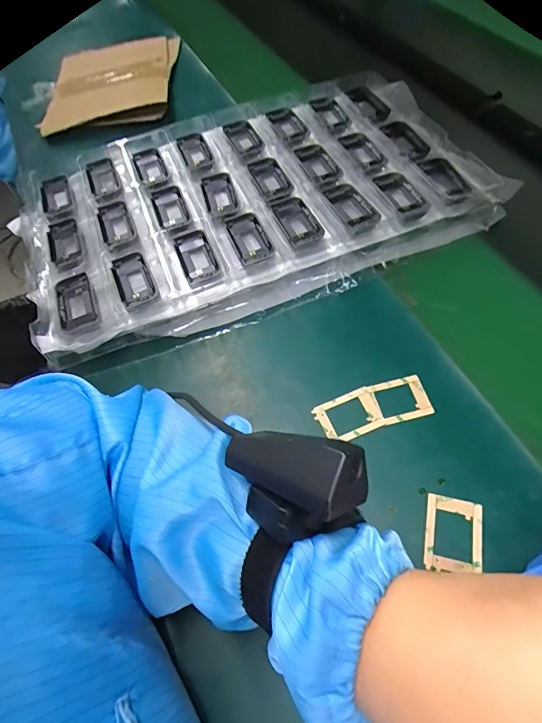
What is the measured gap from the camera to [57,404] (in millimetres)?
246

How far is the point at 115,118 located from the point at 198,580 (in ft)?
2.024

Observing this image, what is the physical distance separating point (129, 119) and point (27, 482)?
0.580 m

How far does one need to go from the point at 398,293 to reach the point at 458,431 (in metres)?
0.154

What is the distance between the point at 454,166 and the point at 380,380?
280 millimetres

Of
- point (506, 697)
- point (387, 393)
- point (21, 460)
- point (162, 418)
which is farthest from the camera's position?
point (387, 393)

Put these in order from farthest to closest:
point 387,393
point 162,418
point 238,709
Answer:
1. point 387,393
2. point 238,709
3. point 162,418

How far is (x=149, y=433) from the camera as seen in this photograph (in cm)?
25.3

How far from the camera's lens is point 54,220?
0.467m

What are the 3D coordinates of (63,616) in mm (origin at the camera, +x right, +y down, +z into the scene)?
(-95, 117, 185)

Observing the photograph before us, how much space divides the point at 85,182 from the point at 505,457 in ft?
1.733

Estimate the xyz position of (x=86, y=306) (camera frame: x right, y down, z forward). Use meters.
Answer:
(-0.191, -0.057, 0.416)

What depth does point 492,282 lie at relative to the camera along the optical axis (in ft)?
1.503

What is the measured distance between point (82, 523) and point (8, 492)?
0.041 metres

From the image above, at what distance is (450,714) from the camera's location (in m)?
0.133

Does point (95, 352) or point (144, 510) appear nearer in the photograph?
point (144, 510)

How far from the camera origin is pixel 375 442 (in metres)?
0.345

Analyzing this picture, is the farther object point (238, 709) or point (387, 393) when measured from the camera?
point (387, 393)

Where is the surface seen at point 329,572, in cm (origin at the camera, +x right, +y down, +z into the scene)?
(2.4, 8.6, 16.3)

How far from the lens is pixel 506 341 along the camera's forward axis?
40.7cm

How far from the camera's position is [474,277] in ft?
1.510

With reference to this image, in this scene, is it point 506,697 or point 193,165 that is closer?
point 506,697

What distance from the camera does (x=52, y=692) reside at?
0.167 m
